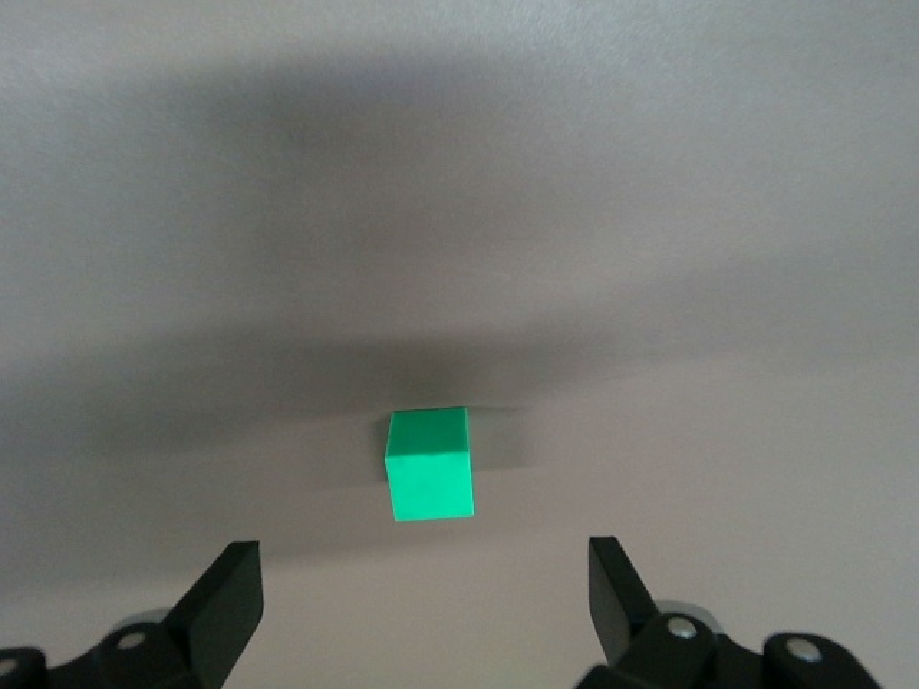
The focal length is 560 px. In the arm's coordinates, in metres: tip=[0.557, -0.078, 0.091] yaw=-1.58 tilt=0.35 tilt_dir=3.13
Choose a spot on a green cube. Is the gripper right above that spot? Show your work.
Green cube: pixel (428, 460)
Spot straight below the gripper: (436, 377)
Error right in the picture ≈ -0.003 m
Error up in the picture ≈ -0.020 m
Picture right, in the arm's axes = (cos(yaw), sin(yaw)) = (cos(-1.58), sin(-1.58)) = (-0.009, -1.000)
Picture up, in the arm's axes = (-sin(yaw), cos(yaw)) = (1.000, -0.009)
Move = error right × picture right + error up × picture up = -0.003 × (-0.009, -1.000) + (-0.020) × (1.000, -0.009) = (-0.020, 0.003) m
New position = tip + move = (0.557, -0.078) + (-0.020, 0.003) = (0.537, -0.075) m
Length of the move = √((-0.020)² + 0.003²) = 0.02022 m
Lined up (within 0.02 m)? 0.02022 ≥ 0.02, so no
